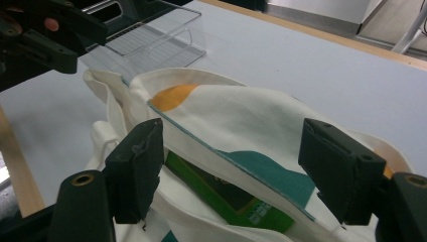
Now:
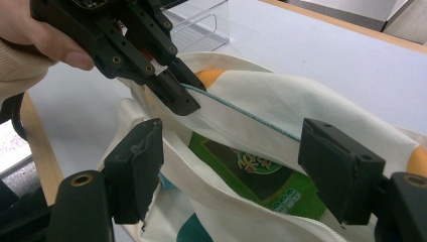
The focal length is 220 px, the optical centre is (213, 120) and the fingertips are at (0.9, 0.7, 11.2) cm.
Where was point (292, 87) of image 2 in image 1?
[260, 99]
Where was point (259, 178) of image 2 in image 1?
[234, 189]
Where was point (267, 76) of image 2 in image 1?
[237, 90]
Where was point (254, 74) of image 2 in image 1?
[225, 88]
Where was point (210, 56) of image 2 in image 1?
[187, 72]
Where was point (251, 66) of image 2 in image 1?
[225, 80]
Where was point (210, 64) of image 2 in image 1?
[187, 78]
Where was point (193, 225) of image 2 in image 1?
[170, 240]
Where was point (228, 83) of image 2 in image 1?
[200, 97]
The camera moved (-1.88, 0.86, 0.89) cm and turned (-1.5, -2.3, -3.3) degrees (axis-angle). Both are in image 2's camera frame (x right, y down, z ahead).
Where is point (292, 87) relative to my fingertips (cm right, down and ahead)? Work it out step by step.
Match in image 1: (260, 99)
Lens distortion: small
Without the rotation = (260, 99) rotated by (1.5, 2.3, 3.3) degrees = (271, 96)
Shift in x = 271 − 292 = -21 px
Pixels from centre = 271 − 213 = 58 px
Depth = (focal length × move right − pixels from centre × move ahead) ÷ shift = (220 × (-1.88) − 58 × 0.89) ÷ (-21) = (-413.6 − 51.62) ÷ (-21) = -465.22 ÷ (-21) = 22.2 cm
Right of the camera = (x − centre x) × depth ÷ focal length = (292 − 213) × 22.2 ÷ 220 = 8.0 cm
Down from the camera = (y − centre y) × depth ÷ focal length = (87 − 120) × 22.2 ÷ 220 = -3.3 cm
Offset = (right, down, depth) − fingertips = (8.0, -3.3, 22.2) − (0.9, 0.7, 11.2) = (7.1, -4.0, 11.0) cm
Would closing now pinch that exact spot? no
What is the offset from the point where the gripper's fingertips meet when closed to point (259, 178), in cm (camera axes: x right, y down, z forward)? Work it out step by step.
Match in image 1: (234, 189)
Lens distortion: small
Without the rotation = (234, 189) rotated by (1.5, 2.3, 3.3) degrees = (239, 184)
Shift in x = 239 − 259 = -20 px
Pixels from centre = 239 − 213 = 26 px
Depth = (focal length × move right − pixels from centre × move ahead) ÷ shift = (220 × (-1.88) − 26 × 0.89) ÷ (-20) = (-413.6 − 23.14) ÷ (-20) = -436.74 ÷ (-20) = 21.8 cm
Right of the camera = (x − centre x) × depth ÷ focal length = (259 − 213) × 21.8 ÷ 220 = 4.6 cm
Down from the camera = (y − centre y) × depth ÷ focal length = (178 − 120) × 21.8 ÷ 220 = 5.7 cm
Offset = (right, down, depth) − fingertips = (4.6, 5.7, 21.8) − (0.9, 0.7, 11.2) = (3.7, 5.0, 10.6) cm
Would closing now pinch that exact spot? no
